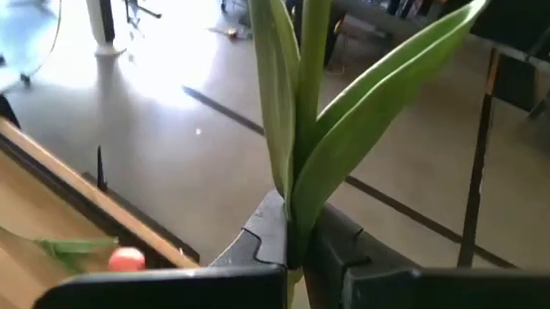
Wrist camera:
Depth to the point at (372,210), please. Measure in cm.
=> 180.6 cm
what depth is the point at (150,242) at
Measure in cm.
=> 46.8 cm
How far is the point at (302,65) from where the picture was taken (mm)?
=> 84 mm
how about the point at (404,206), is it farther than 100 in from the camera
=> No
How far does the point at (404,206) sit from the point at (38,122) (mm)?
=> 2123 mm
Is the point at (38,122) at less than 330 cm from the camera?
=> Yes
